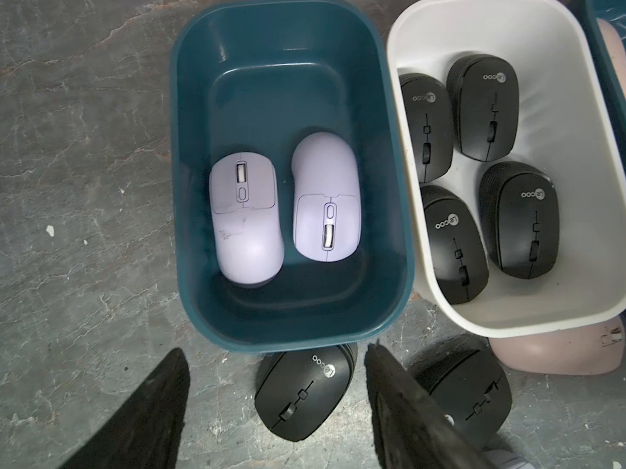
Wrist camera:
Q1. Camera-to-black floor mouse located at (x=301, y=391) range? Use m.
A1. about 0.223 metres

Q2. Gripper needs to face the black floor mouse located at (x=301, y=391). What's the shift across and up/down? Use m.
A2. 0.018 metres right; 0.133 metres down

